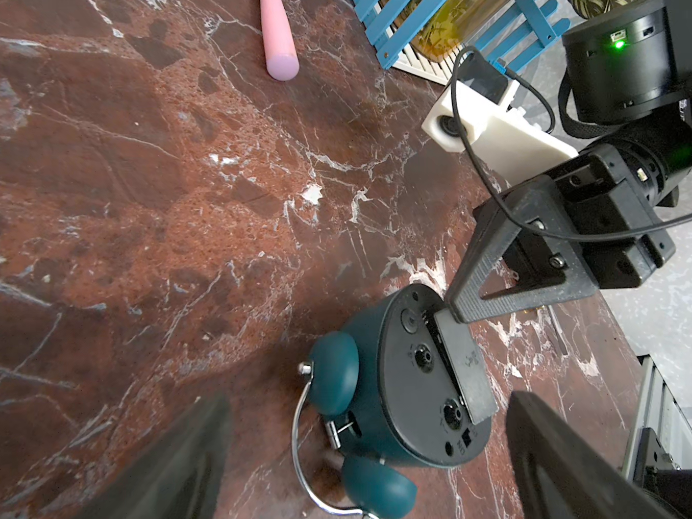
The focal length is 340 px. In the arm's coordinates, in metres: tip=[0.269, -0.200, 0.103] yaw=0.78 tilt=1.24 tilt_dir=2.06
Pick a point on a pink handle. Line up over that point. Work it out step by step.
Pink handle: at (278, 41)
Going straight down, the gripper lands at: (233, 447)
Error right in the picture: about -0.036 m (measured parallel to the ground, though from here the point appears right of the landing spot)
Error up in the picture: about 0.254 m
Picture right, in the arm's axes = (cos(yaw), sin(yaw)) = (cos(0.78), sin(0.78)) = (0.711, 0.703)
Picture up, in the arm's axes = (-sin(yaw), cos(yaw)) = (-0.703, 0.711)
Move = error right * picture right + error up * picture up = -0.036 * (0.711, 0.703) + 0.254 * (-0.703, 0.711) = (-0.204, 0.155) m
New position = tip + move = (0.269, -0.200) + (-0.204, 0.155) = (0.065, -0.045) m
Length of the move = sqrt((-0.204)^2 + 0.155^2) = 0.256 m
Lined up before the move (within 0.02 m)? 0.256 >= 0.02, so no
